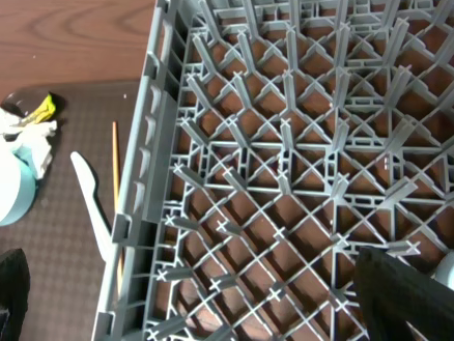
[request] Lateral offset direction of the grey rack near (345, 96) relative to the TCP: left or right?
[reply] Right
[request] From the tips of the fingers, how far forward along the approach axis is the grey rack?
[reply] 28.6 centimetres
